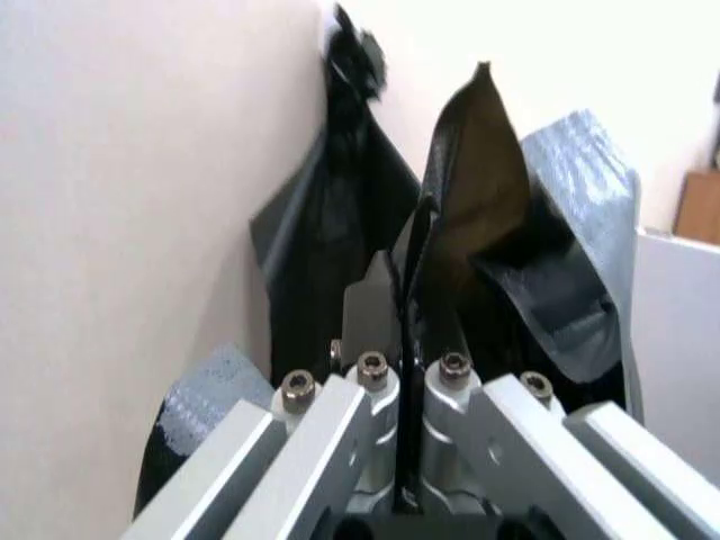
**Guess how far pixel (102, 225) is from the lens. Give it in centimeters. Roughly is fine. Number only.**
31

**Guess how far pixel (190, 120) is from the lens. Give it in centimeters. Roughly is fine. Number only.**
34

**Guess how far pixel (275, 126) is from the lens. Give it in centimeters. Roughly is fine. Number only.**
39

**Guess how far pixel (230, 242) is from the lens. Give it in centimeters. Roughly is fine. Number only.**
39

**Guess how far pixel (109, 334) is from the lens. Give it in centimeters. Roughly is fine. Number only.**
33

